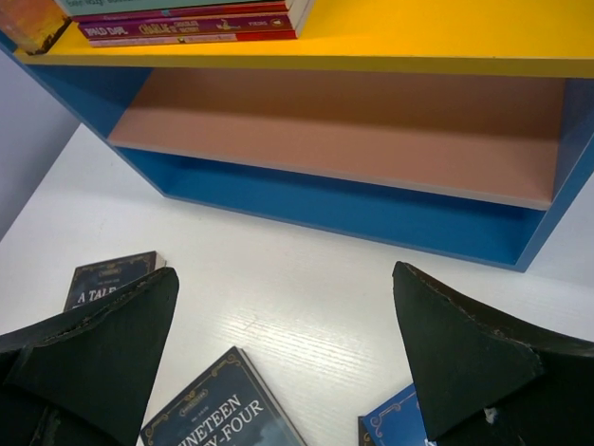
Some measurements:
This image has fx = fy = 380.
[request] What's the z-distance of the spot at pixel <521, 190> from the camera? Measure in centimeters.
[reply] approx. 29.1 cm
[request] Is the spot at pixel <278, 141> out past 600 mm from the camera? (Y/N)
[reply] N
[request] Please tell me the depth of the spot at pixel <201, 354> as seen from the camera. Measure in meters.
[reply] approx. 0.453 m
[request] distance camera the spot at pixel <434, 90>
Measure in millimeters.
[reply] approx. 355 mm
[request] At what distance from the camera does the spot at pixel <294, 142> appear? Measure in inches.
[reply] approx. 14.9 in
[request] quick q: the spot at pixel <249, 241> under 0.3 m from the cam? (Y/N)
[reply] N
